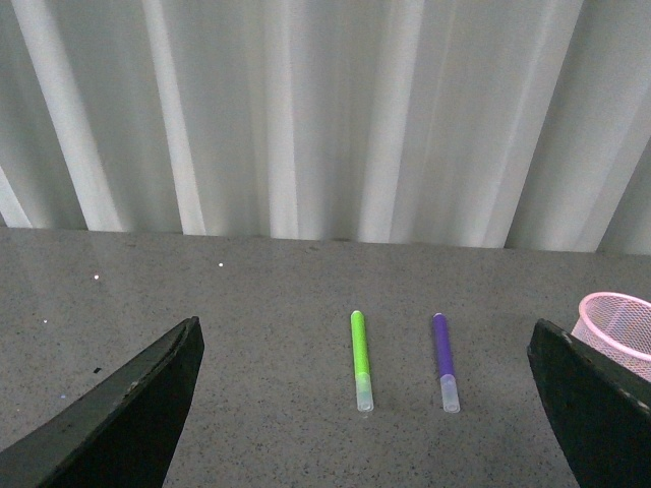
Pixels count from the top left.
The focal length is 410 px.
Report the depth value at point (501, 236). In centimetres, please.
67.2 centimetres
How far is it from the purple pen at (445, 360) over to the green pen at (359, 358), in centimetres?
9.4 centimetres
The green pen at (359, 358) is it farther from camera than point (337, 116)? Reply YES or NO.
NO
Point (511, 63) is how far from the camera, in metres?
0.527 metres
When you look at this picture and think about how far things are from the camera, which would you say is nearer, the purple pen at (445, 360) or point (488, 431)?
point (488, 431)
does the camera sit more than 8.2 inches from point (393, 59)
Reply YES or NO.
YES
